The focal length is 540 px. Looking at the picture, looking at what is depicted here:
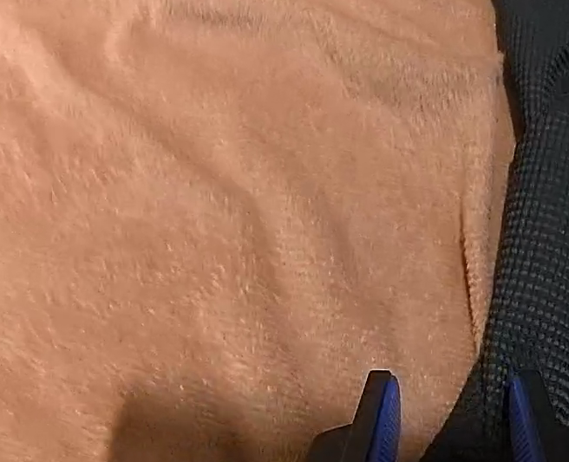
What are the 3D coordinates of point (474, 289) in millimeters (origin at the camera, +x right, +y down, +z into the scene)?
(45, 14, 121)

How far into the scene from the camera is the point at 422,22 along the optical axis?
148mm

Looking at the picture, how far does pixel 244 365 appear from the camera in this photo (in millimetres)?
109

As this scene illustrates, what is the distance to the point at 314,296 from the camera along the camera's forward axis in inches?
4.57

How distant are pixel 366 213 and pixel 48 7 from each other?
10.9 centimetres

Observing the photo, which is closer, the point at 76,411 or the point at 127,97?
the point at 76,411

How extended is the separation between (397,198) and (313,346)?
0.04 m

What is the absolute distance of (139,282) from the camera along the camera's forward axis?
0.366 ft

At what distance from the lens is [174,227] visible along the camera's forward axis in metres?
0.12

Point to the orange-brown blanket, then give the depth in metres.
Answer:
(141, 36), 0.134 metres

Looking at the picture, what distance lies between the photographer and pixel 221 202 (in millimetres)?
121

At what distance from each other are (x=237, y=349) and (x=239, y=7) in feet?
0.30

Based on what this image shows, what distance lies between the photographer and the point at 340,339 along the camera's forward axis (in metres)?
0.11

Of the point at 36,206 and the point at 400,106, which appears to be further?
the point at 400,106

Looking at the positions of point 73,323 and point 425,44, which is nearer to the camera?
point 73,323

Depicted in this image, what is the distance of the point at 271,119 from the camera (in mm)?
130

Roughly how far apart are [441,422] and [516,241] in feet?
0.15

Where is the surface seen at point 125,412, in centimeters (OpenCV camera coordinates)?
(-3.5, 3.6, 10.2)
